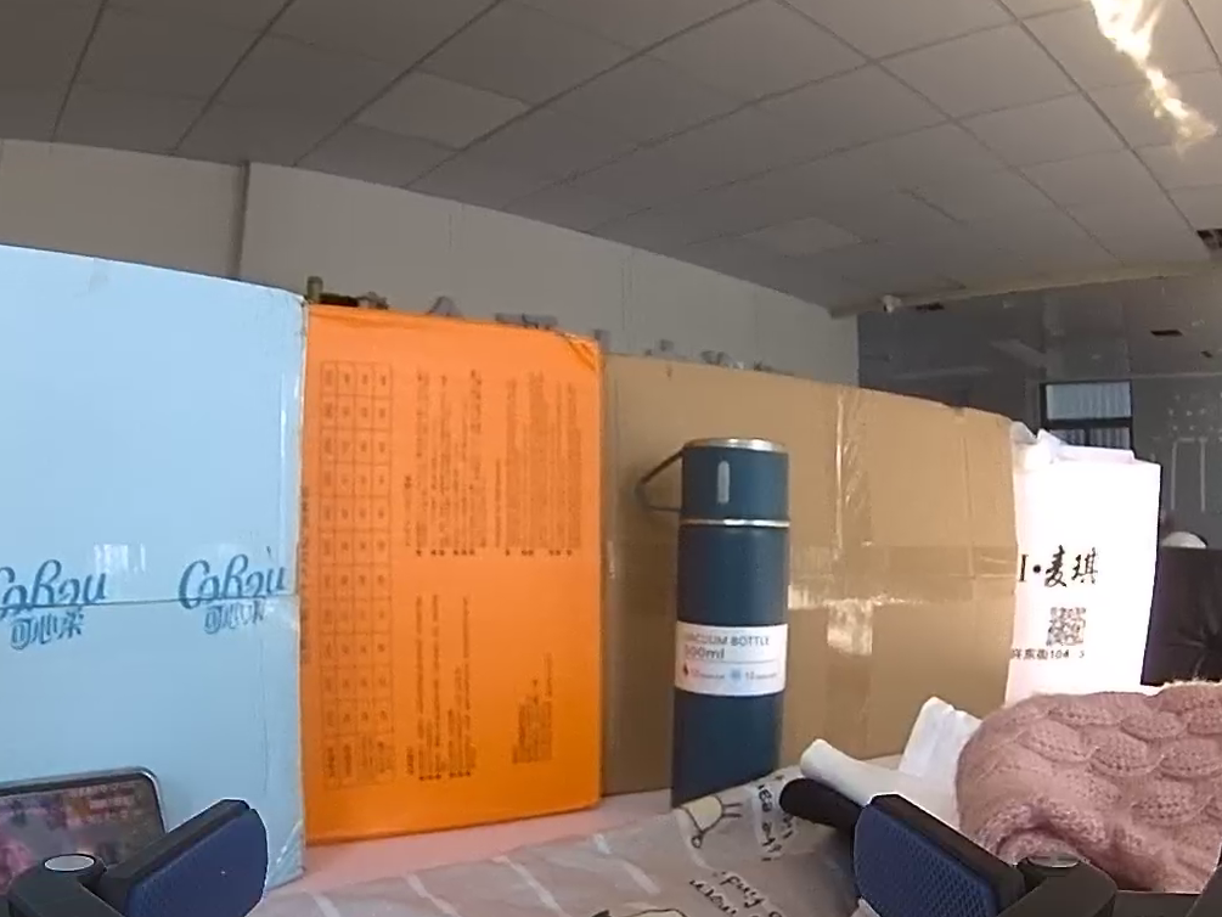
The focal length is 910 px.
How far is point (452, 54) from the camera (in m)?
2.784
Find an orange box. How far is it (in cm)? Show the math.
Location: (452, 577)
Endpoints: (450, 829), (452, 317)
Size in the image = sqrt((452 - 450)^2 + (829 - 317)^2) = 512 px
Real size: about 27.7 cm
Distance from the camera = focal length * real size / size in the image = 910 * 27.7 / 512 = 49.2 cm
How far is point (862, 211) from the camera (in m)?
4.075
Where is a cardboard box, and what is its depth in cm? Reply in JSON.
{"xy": [902, 552], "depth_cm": 63.6}
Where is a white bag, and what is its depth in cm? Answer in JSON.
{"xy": [1079, 589], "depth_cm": 78.3}
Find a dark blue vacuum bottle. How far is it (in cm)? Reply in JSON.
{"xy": [728, 625], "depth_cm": 49.1}
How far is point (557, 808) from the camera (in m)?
0.510
